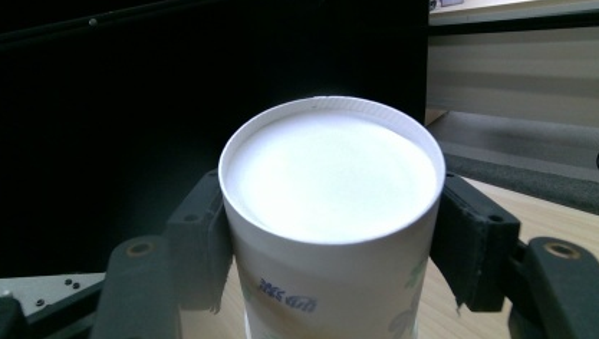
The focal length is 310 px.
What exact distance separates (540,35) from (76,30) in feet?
5.160

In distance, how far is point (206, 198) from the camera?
0.081 meters

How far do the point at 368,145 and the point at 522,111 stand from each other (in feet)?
5.465

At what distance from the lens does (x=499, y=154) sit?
162.0cm

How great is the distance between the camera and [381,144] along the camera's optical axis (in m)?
0.086

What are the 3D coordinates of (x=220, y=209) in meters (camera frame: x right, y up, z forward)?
(-0.020, -0.010, 0.079)

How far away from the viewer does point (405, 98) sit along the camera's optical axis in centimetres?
136.0

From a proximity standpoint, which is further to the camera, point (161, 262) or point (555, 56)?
point (555, 56)

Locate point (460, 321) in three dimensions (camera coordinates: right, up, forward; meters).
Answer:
(0.155, -0.146, 0.299)

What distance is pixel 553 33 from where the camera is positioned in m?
1.194

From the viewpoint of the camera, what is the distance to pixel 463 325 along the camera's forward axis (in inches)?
11.63

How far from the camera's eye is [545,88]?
4.259ft

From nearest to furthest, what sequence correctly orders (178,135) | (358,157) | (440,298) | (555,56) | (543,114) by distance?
(358,157), (440,298), (178,135), (555,56), (543,114)

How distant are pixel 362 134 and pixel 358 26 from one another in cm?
119.5

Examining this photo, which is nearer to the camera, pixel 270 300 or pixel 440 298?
pixel 270 300

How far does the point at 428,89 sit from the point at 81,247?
5.417 ft

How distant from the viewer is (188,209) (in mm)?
76

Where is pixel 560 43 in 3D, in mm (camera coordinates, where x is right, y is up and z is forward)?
(1010, 486, 1195)

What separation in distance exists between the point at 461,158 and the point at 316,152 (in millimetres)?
1869

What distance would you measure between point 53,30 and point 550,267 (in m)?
0.979

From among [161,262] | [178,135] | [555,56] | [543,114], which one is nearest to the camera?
[161,262]

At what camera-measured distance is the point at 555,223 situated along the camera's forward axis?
0.374m

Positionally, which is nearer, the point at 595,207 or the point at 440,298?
the point at 440,298
